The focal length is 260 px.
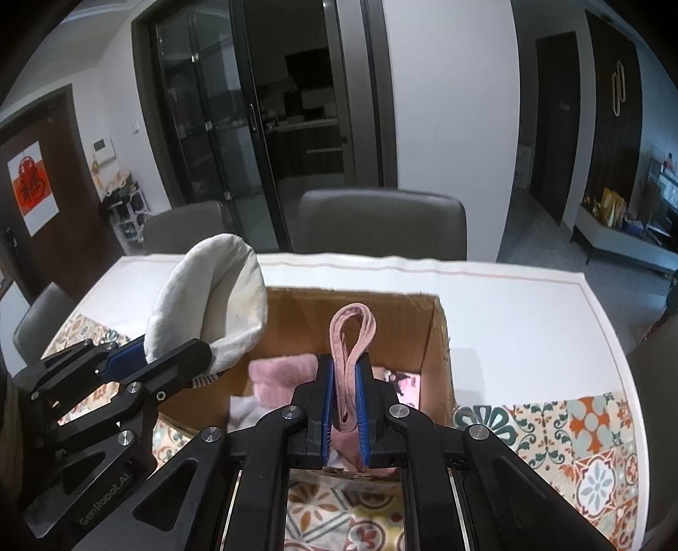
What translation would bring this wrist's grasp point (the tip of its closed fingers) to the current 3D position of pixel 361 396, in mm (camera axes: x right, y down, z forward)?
(6, 2, -38)

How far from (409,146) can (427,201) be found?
0.752m

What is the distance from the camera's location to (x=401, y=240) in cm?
50.9

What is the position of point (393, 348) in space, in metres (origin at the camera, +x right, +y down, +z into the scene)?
(0.051, 0.057, 0.256)

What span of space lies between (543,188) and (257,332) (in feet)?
10.866

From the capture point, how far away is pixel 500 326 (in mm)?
348

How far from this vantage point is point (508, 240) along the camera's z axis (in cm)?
176.6

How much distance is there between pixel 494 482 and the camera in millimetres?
45

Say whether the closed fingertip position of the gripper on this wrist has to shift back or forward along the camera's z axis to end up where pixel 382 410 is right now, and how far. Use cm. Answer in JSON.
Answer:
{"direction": "back", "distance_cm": 4.5}

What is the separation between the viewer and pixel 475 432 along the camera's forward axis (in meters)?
0.066

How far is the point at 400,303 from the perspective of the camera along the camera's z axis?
21.5cm

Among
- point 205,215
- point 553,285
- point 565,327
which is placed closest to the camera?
point 565,327

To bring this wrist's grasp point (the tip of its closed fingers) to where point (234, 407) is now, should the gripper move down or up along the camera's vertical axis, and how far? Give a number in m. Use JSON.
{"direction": "down", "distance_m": 0.104}

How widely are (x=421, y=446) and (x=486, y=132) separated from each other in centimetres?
126.7

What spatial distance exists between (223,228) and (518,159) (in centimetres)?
335.3

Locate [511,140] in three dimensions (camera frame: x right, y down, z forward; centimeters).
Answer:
(76.5, -68.7, 85.4)

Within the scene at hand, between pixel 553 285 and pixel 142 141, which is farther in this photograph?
pixel 142 141

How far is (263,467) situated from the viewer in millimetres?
54

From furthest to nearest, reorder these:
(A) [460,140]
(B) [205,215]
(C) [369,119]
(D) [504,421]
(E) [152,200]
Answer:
(E) [152,200]
(C) [369,119]
(A) [460,140]
(B) [205,215]
(D) [504,421]

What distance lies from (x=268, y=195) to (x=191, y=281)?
4.898ft

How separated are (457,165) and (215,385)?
1235mm

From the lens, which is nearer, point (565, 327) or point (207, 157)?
point (565, 327)

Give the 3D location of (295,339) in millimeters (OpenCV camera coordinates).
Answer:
(-51, 51, 276)

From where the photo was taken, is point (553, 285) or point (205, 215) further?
point (205, 215)

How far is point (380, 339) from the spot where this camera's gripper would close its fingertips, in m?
0.126

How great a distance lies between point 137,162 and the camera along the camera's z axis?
1295mm

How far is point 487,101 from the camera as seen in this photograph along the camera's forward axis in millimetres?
775
